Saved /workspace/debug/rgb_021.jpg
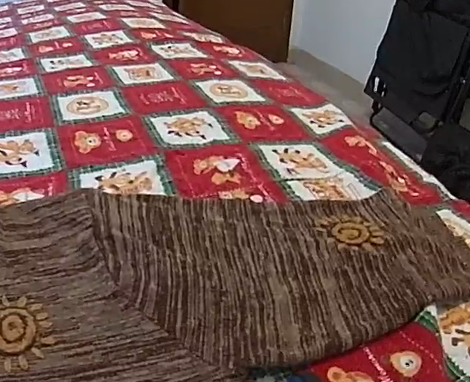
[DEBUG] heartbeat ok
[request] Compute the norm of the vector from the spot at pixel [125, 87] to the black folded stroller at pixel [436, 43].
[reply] 1590 mm.
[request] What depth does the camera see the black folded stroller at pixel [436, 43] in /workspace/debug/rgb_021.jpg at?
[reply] 1649 mm.
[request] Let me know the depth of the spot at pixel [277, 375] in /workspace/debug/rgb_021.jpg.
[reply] 205 mm.
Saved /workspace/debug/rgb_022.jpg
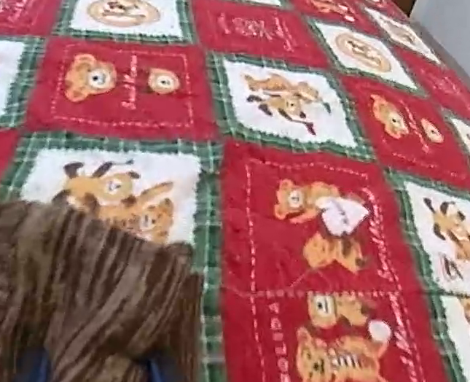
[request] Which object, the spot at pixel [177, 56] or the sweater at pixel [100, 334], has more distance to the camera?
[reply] The spot at pixel [177, 56].
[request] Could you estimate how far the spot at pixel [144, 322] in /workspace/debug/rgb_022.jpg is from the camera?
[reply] 109 mm.
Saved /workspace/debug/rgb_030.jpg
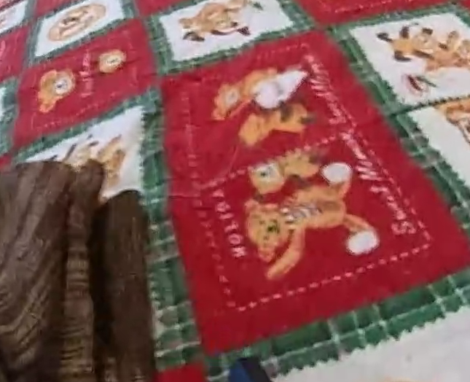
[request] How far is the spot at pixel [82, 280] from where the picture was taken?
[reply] 125 mm.
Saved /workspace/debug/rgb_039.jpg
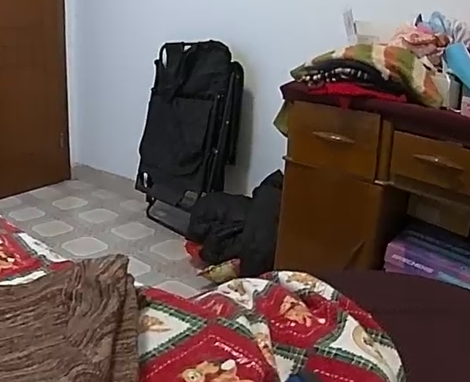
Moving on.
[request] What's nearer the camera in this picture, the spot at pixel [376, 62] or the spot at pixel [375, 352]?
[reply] The spot at pixel [375, 352].
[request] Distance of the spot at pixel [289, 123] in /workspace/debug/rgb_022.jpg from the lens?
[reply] 222 mm.
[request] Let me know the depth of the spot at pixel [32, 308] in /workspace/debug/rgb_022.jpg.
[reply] 100 mm.
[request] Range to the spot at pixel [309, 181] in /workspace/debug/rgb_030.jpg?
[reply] 152 mm.
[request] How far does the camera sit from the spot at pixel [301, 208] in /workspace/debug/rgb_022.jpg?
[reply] 183 mm.
